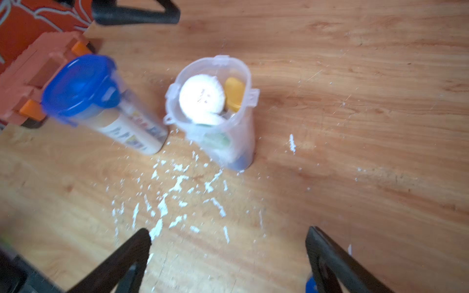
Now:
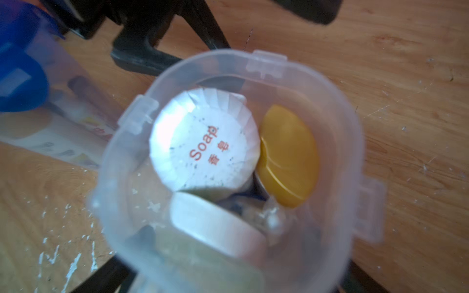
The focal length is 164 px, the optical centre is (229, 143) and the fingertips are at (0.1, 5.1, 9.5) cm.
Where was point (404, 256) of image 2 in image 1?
[332, 154]
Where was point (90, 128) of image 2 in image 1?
[135, 119]
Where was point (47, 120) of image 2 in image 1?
[117, 115]
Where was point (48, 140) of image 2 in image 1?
[118, 126]
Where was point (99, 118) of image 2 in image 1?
[140, 112]
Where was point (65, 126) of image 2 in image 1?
[124, 118]
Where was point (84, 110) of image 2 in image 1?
[132, 108]
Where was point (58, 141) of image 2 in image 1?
[123, 126]
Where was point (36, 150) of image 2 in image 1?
[109, 135]
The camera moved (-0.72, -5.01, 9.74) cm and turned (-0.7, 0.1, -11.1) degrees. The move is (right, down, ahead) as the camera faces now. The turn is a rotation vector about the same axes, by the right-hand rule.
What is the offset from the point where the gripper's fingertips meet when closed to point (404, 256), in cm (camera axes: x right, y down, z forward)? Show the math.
In image 1: (332, 154)
Lens distortion: small
With the camera's turn undone = (332, 154) rotated by (0.7, -0.1, 11.1) degrees = (328, 172)
Disparity in y = 172 - 256 = -84 px
Pixels from centre = 172 - 143 = 29 px
Depth = (focal length * move down - pixels from centre * move ahead) / disparity = (164 * (-5.01) - 29 * 9.74) / (-84) = (-821.64 - 282.46) / (-84) = -1104.1 / (-84) = 13.1 cm
Right of the camera: about 14.0 cm
Down from the camera: about 8.4 cm
Offset = (right, down, depth) - fingertips = (14.0, 8.4, 13.1) - (0.1, 5.1, 9.5) = (13.9, 3.3, 3.6) cm
Between the fingers? no
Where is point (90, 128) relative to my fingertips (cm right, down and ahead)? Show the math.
In image 1: (135, 119)
Lens distortion: small
With the camera's turn undone = (135, 119) rotated by (0.7, -0.1, 11.1) degrees = (141, 99)
Disparity in x = 141 - 90 = 51 px
Pixels from centre = 141 - 229 = -88 px
Depth = (focal length * move right - pixels from centre * move ahead) / disparity = (164 * (-0.72) - (-88) * 9.74) / 51 = (-118.08 - (-857.12)) / 51 = 739.04 / 51 = 14.5 cm
Right of the camera = (x - centre x) * depth / focal length = (90 - 229) * 14.5 / 164 = -12.3 cm
Down from the camera = (y - centre y) * depth / focal length = (128 - 143) * 14.5 / 164 = -1.3 cm
Offset = (right, down, depth) - fingertips = (-12.3, -1.3, 14.5) - (0.1, 5.1, 9.5) = (-12.4, -6.4, 5.0) cm
Between the fingers? no
